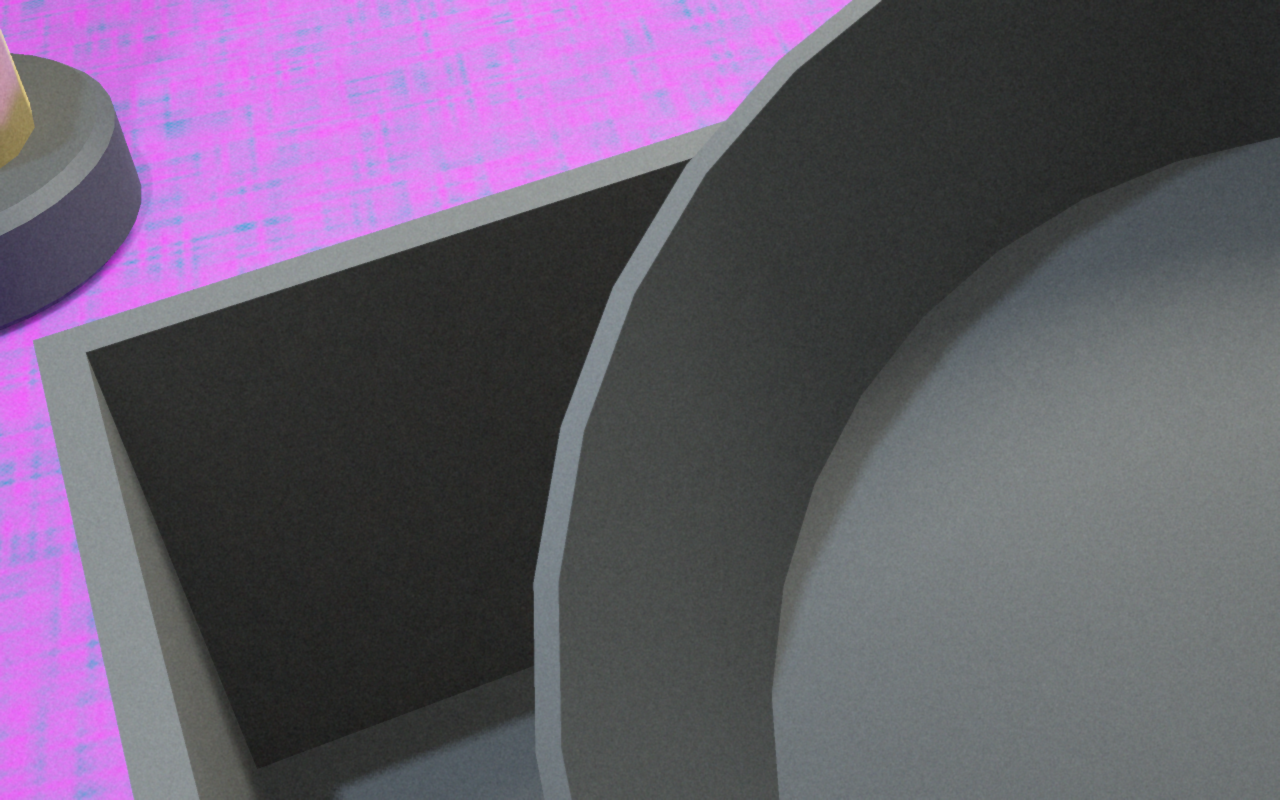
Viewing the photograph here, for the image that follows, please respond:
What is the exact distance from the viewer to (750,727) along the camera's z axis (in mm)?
248

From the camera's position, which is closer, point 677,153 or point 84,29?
point 677,153

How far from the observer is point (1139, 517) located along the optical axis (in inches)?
10.32

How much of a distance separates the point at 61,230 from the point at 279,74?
11.9 cm

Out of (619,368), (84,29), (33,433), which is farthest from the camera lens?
(84,29)

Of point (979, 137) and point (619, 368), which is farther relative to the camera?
point (979, 137)

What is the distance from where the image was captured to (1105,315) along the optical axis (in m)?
0.277

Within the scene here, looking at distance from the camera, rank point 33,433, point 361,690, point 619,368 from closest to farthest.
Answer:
1. point 619,368
2. point 361,690
3. point 33,433

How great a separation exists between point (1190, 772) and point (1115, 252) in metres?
0.081

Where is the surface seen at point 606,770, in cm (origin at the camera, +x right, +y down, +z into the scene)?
(-0.4, 4.4, 21.8)

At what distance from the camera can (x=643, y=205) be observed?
34.0 cm

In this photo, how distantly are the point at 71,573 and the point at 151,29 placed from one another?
10.26 inches

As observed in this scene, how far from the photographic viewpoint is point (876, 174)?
0.875 ft

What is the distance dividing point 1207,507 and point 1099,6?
0.075 meters

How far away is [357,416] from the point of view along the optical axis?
0.346 metres

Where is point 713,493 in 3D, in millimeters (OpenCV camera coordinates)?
(10, 13, 251)

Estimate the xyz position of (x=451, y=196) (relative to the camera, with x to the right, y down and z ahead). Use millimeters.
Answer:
(-56, -60, 547)

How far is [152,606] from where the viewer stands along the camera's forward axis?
0.273 metres

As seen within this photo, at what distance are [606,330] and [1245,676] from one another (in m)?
0.098

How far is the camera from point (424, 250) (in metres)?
0.329

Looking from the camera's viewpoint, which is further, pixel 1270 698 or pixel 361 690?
pixel 361 690

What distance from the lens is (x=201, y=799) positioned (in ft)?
0.804

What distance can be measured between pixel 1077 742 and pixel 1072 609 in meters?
0.019
